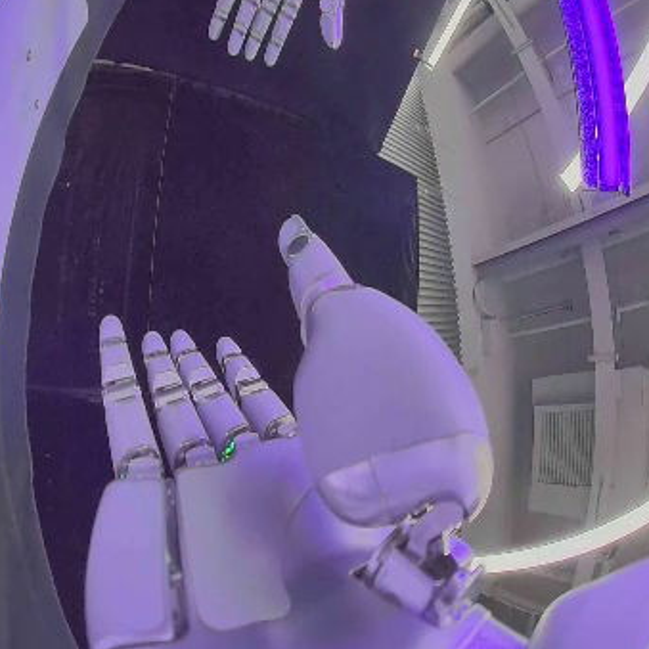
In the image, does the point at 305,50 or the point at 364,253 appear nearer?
the point at 305,50

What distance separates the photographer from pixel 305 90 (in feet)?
2.635

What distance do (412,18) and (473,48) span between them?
1.922 metres

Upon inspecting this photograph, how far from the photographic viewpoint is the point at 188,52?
1.868ft

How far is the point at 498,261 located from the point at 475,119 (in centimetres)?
129.9

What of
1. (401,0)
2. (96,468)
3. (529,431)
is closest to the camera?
(96,468)

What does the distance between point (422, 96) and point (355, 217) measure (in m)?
1.278

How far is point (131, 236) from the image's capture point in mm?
625

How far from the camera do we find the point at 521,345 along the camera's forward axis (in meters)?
1.784

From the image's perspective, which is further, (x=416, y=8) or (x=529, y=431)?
(x=529, y=431)

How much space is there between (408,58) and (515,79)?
1918 mm

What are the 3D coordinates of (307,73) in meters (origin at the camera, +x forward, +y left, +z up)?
(0.760, 0.055, 0.733)

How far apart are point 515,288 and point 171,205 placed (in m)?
2.306

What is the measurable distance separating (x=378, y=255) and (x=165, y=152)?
33.54 inches

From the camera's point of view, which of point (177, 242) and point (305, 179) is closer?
point (177, 242)

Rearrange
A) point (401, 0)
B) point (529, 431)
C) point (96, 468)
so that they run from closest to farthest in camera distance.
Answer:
point (96, 468), point (401, 0), point (529, 431)

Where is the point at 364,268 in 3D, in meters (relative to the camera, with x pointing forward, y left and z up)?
(1.003, -0.160, 0.174)

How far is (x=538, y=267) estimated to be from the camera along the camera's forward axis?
1569mm

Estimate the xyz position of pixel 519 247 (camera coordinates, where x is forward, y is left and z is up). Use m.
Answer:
(1.677, -1.555, 0.433)

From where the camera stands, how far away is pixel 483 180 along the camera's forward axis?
200.4 centimetres

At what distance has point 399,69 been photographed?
84.8 cm

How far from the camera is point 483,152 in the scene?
2.080 meters

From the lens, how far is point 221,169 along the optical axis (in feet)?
2.403
